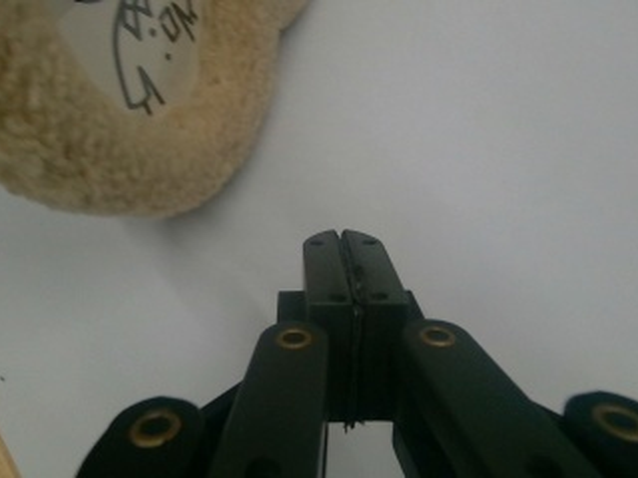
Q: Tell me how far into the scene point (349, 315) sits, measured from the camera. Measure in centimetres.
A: Approximately 8.0 centimetres.
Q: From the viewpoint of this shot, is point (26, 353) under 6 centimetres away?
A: No.
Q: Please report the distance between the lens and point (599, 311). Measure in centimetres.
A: Approximately 15.5 centimetres.
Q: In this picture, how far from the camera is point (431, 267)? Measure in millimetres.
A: Approximately 156 millimetres.
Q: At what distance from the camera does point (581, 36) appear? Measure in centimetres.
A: Approximately 21.2 centimetres.
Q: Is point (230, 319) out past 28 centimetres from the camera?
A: No.
